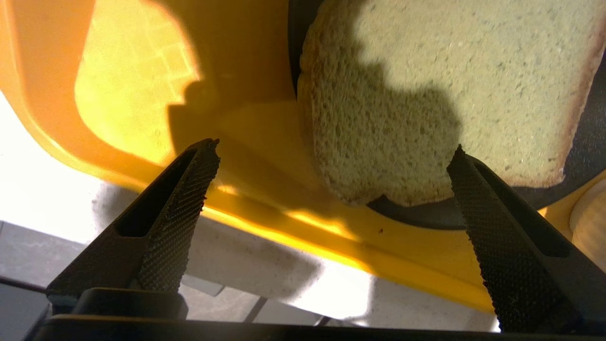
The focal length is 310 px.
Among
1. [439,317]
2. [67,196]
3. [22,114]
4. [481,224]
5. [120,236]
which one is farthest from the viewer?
[439,317]

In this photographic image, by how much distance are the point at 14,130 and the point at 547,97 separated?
0.805 feet

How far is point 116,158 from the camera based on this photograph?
0.146m

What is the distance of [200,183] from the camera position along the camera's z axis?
111 mm

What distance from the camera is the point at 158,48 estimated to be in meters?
0.133

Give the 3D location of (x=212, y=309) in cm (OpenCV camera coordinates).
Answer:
(-40.9, 60.8, 134.0)

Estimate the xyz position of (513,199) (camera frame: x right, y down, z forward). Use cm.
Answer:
(6.4, 0.9, 9.5)

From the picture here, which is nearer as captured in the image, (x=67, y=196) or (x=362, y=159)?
(x=362, y=159)

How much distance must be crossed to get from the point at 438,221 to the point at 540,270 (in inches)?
3.55

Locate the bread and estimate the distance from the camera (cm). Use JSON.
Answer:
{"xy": [425, 95], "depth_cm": 12.9}

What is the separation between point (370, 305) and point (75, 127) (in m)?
0.217

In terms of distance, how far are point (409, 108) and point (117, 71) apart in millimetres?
128

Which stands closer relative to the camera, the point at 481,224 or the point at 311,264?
the point at 481,224

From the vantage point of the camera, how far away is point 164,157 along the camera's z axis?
15.5 centimetres

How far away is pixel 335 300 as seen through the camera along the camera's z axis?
0.733 ft

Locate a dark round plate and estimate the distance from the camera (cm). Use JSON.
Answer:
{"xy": [425, 213], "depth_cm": 15.8}

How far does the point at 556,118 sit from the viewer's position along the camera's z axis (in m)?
0.146

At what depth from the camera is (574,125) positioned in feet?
0.489

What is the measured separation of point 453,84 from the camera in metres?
0.130
